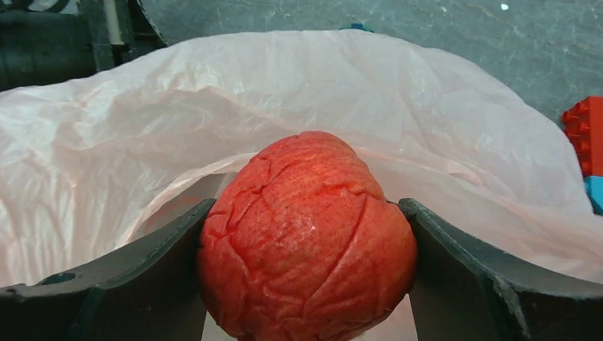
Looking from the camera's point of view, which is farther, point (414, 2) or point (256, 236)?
point (414, 2)

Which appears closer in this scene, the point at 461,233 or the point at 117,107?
the point at 461,233

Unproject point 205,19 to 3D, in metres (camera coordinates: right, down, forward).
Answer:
(-0.090, -0.142, 0.360)

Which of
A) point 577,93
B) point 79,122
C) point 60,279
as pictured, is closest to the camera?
point 60,279

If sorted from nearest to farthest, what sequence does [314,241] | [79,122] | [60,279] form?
1. [60,279]
2. [314,241]
3. [79,122]

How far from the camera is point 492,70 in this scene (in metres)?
0.33

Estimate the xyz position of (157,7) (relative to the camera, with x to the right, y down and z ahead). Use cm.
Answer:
(-13.7, -15.7, 36.8)

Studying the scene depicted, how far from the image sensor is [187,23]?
1.184 ft

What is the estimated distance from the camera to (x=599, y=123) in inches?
10.78

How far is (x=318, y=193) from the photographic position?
106 millimetres

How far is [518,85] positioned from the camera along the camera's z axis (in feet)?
1.05

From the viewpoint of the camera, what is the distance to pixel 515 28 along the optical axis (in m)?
0.34

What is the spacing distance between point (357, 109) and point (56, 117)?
13.1 cm

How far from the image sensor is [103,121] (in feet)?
0.51

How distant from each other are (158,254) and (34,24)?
0.22 meters

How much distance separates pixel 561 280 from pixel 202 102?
13.9 centimetres

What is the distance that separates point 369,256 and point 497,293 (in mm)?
37

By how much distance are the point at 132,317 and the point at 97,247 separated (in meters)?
0.10

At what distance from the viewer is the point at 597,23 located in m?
0.33

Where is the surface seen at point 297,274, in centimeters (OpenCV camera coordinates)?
(-0.1, 2.6, 9.8)

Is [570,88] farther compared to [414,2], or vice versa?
[414,2]

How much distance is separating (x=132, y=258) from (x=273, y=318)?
0.123 ft

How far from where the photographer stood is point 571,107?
311mm
